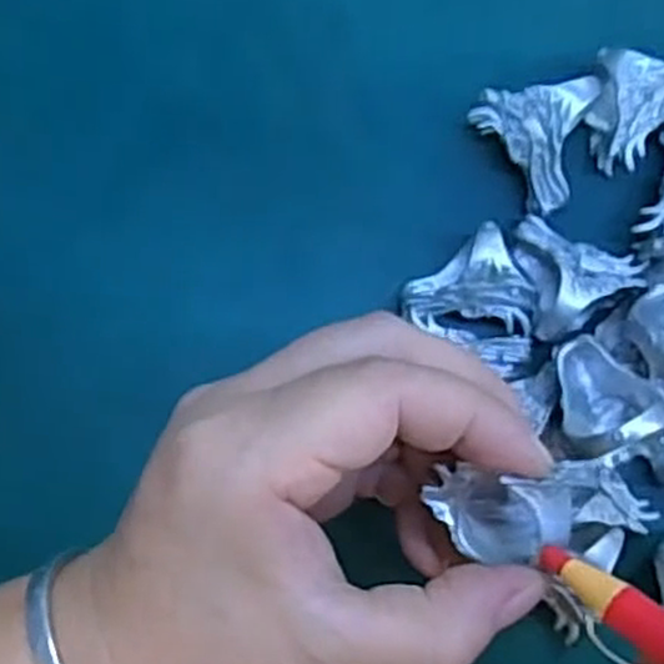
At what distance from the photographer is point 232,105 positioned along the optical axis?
0.305m

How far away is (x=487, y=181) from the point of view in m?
0.302

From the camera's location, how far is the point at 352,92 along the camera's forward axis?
30.7 cm

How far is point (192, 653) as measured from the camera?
18.3 centimetres

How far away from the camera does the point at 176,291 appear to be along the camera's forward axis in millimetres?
290

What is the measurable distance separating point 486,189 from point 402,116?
35mm

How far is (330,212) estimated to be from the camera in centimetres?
29.9

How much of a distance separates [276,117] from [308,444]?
15.3 cm

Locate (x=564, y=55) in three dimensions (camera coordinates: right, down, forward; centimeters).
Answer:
(6.8, -8.1, 30.8)

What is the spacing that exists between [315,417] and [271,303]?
11.1 centimetres

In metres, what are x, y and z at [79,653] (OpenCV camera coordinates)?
(-0.058, 0.073, 0.193)

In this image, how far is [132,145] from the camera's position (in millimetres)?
306

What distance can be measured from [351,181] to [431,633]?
160 millimetres

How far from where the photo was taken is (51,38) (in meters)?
0.312

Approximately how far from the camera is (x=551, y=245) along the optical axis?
0.286 m

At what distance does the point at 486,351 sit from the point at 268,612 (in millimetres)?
125

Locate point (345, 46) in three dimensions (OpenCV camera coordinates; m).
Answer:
(0.002, -0.088, 0.309)
